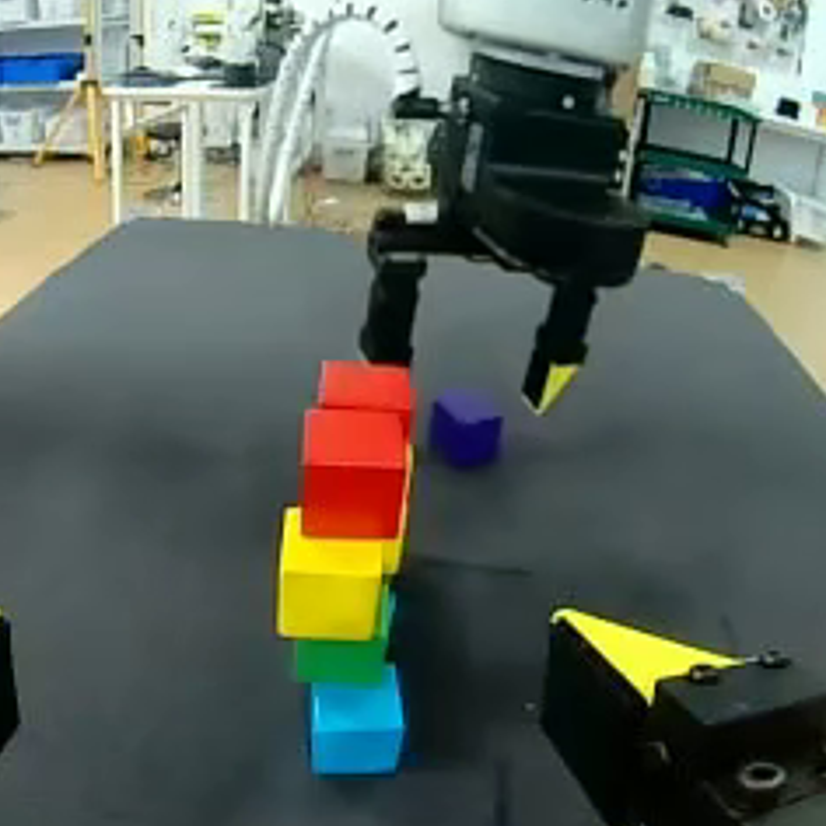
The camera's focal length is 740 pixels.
<question>If the purple cube at (467, 421) were shoved sideways into the yellow cube at (327, 579), which side of the purple cube at (467, 421) would take the hit, left or right, as the camera sees it?</question>
<answer>left</answer>
<question>Would the purple cube at (467, 421) need a longer hook than the yellow cube at (327, 579) to pull it in to the camera?</question>
<answer>yes</answer>
<question>If the photo were a map with north at the top, would the yellow cube at (327, 579) be south of the purple cube at (467, 421)?</question>
<answer>yes</answer>
<question>If a person looks straight into the lens, is the purple cube at (467, 421) on their left side relative to the yellow cube at (327, 579)?</question>
<answer>yes</answer>
<question>If your eyes travel up the frame, which of the red cube at (358, 449) or the yellow cube at (327, 579) is the final one they meet?</question>
<answer>the red cube</answer>
